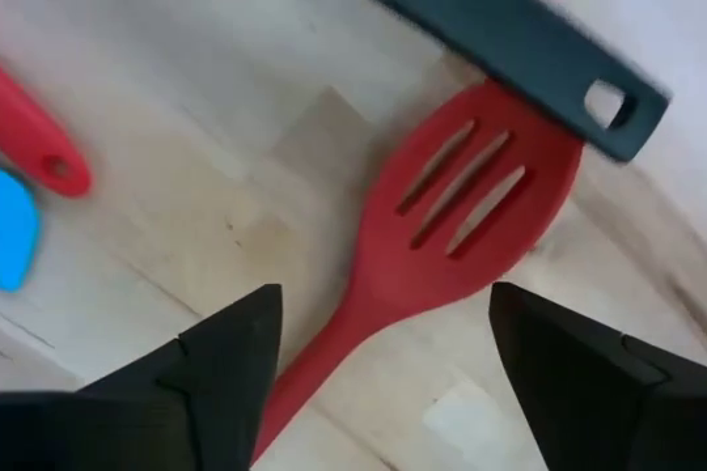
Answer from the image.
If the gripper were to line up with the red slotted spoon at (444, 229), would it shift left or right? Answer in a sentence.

Relative to the end effector, the red slotted spoon at (444, 229) falls on the right.

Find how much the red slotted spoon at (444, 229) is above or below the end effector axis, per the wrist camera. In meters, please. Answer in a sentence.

In the gripper's frame, the red slotted spoon at (444, 229) sits relative to its pointing line, up or down, at 0.007 m up.

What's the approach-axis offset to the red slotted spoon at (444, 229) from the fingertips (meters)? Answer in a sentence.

Counting only the direction the gripper points, the red slotted spoon at (444, 229) is ahead of the jaw tips by 0.041 m.

